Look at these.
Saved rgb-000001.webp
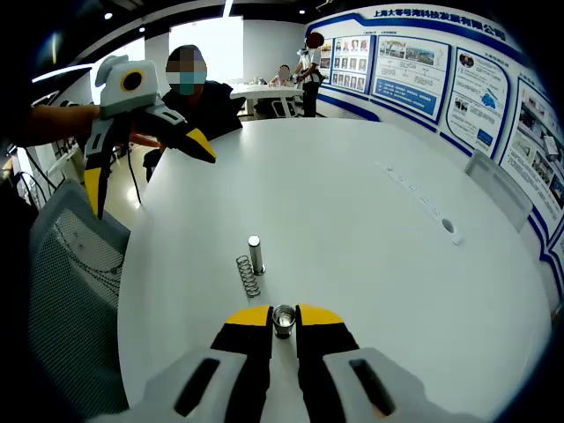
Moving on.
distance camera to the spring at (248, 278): 20.6 centimeters
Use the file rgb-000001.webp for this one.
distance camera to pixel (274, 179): 35.8 centimeters
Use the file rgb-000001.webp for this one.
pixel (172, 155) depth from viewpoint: 45.5 centimeters
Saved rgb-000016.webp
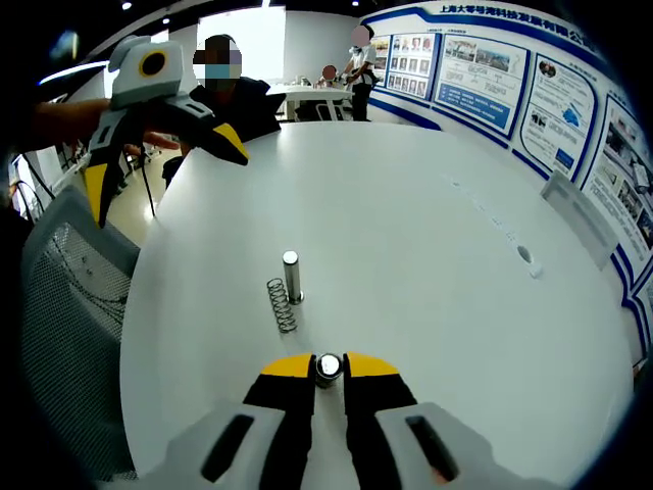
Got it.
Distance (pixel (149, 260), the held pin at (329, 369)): 26.4 centimeters
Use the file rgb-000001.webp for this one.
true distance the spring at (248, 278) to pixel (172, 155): 46.0 centimeters
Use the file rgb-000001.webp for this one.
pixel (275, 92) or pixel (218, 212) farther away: pixel (275, 92)
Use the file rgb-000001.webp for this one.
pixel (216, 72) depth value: 292.5 centimeters
